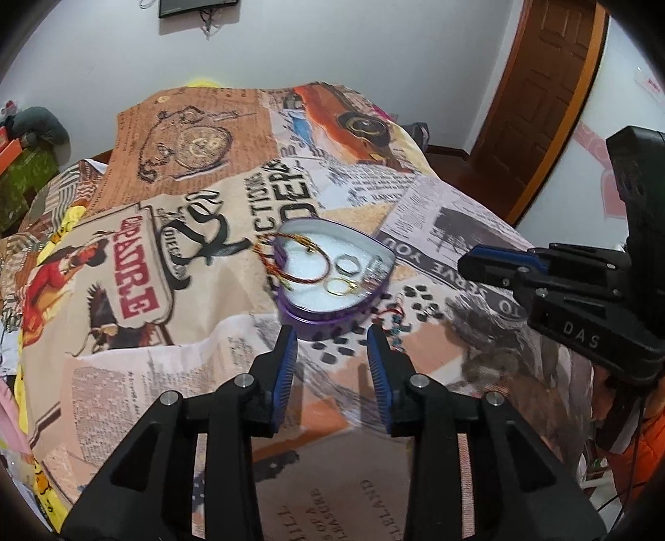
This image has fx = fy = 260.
The distance from the camera to pixel column 249, row 142 is 45.2 centimetres.
The distance from the camera to pixel column 176, row 92 is 46.2 centimetres.
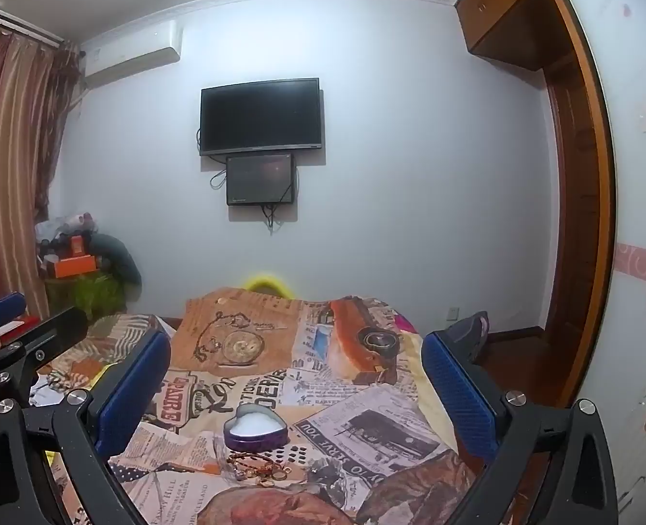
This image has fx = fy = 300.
The distance from the camera to pixel column 258, row 232 is 173.1 centimetres.
The distance from the camera to pixel column 372, row 49 is 151.7 centimetres.
